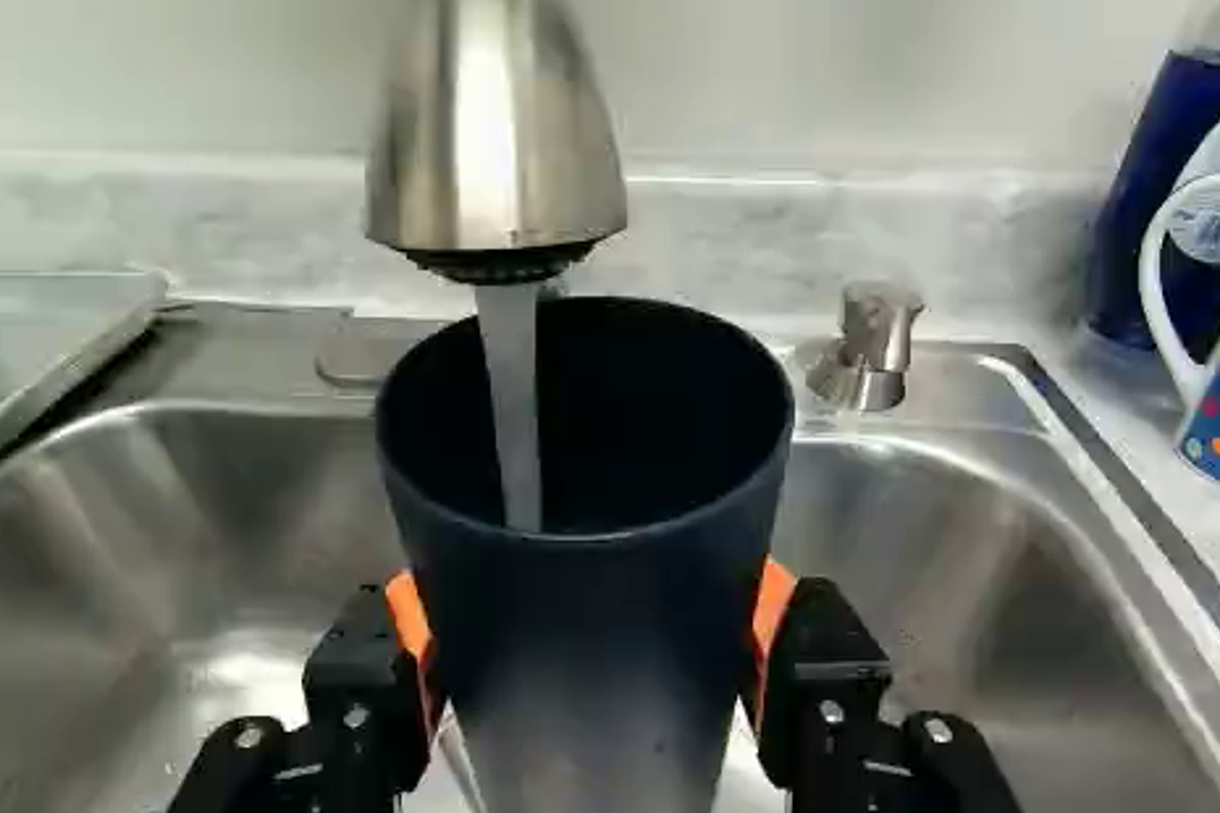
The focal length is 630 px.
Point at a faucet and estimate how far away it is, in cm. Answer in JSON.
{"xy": [497, 116], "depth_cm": 11.0}
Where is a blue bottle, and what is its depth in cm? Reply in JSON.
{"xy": [1155, 177], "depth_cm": 29.7}
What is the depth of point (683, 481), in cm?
16.5
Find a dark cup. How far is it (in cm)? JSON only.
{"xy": [589, 680], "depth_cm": 11.0}
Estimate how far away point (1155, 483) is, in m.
0.296
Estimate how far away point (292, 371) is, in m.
0.384
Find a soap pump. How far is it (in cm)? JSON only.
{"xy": [872, 342], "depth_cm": 32.8}
